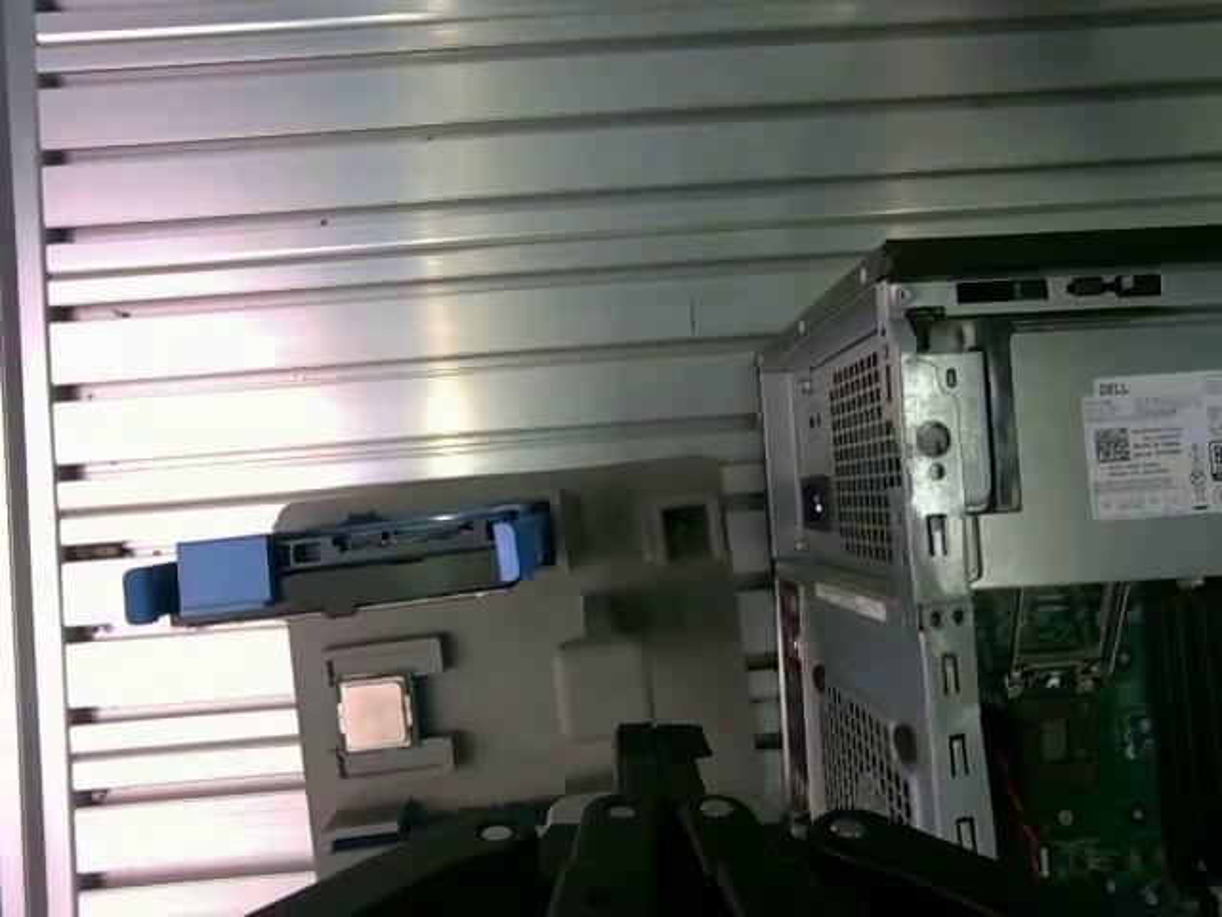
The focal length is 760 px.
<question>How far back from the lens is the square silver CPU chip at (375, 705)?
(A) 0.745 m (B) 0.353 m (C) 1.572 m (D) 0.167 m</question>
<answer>(B) 0.353 m</answer>
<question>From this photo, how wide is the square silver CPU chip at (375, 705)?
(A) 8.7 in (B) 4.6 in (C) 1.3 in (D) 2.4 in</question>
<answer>(C) 1.3 in</answer>
